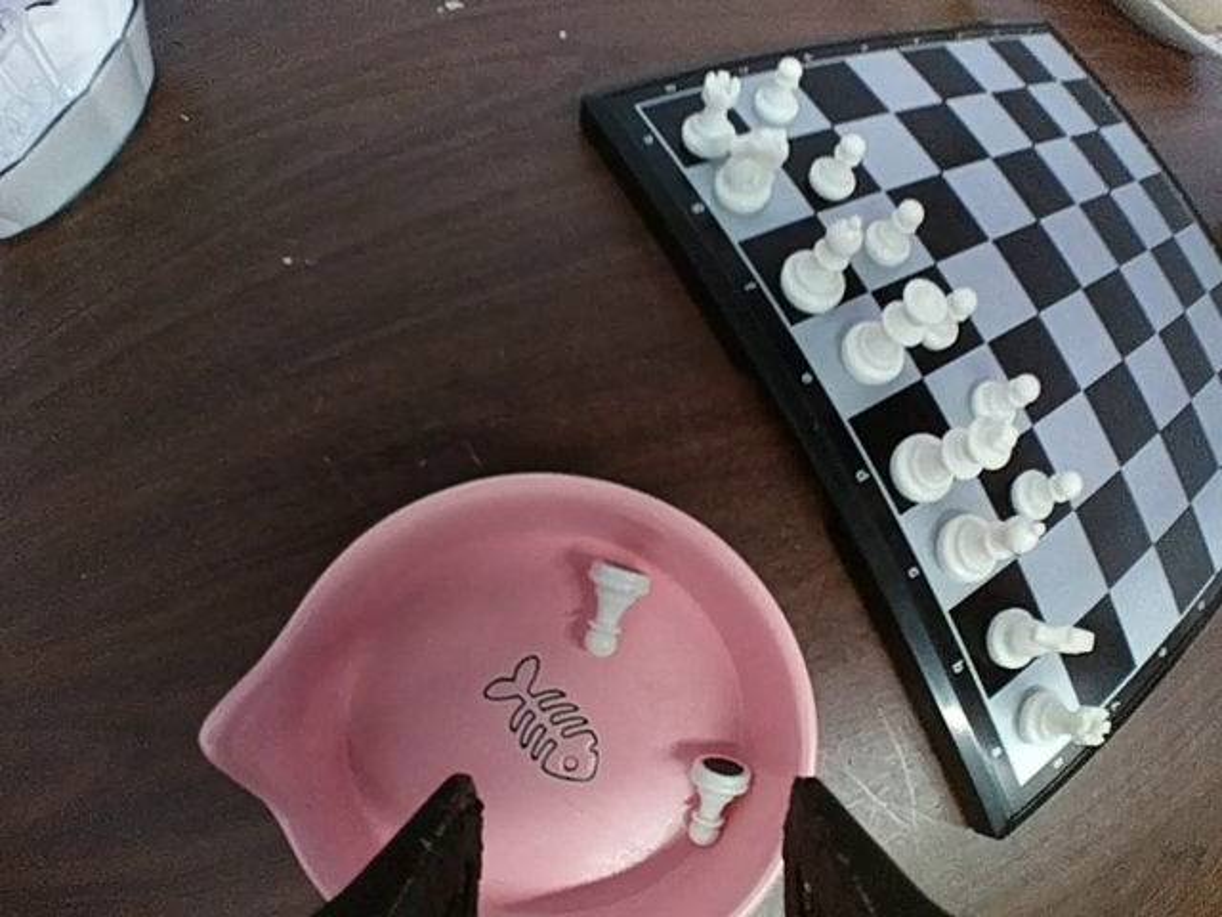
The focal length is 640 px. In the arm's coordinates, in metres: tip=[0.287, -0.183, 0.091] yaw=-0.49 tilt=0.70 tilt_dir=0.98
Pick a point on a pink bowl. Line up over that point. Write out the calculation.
Pink bowl: at (363, 707)
Where the gripper would land: (612, 748)
Gap right in the image: about -0.066 m
Gap up in the image: about 0.008 m
Image right, in the arm's axes = (cos(yaw), sin(yaw)) = (cos(-0.49), sin(-0.49)) = (0.882, -0.471)
Image up, in the arm's axes = (-sin(yaw), cos(yaw)) = (0.471, 0.882)
Move = gap right * image right + gap up * image up = -0.066 * (0.882, -0.471) + 0.008 * (0.471, 0.882) = (-0.054, 0.038) m
New position = tip + move = (0.287, -0.183) + (-0.054, 0.038) = (0.233, -0.145) m
Length of the move = sqrt((-0.054)^2 + 0.038^2) = 0.066 m
Lined up to begin with (within 0.02 m)? 0.066 >= 0.02, so no
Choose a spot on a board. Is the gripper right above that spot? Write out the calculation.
Board: at (1058, 218)
Where the gripper would land: (612, 748)
Gap right in the image: about 0.175 m
Gap up in the image: about 0.183 m
Image right, in the arm's axes = (cos(yaw), sin(yaw)) = (cos(-0.49), sin(-0.49)) = (0.882, -0.471)
Image up, in the arm's axes = (-sin(yaw), cos(yaw)) = (0.471, 0.882)
Move = gap right * image right + gap up * image up = 0.175 * (0.882, -0.471) + 0.183 * (0.471, 0.882) = (0.241, 0.079) m
New position = tip + move = (0.287, -0.183) + (0.241, 0.079) = (0.528, -0.104) m
Length of the move = sqrt(0.241^2 + 0.079^2) = 0.254 m
Lined up (within 0.02 m)? 0.254 >= 0.02, so no
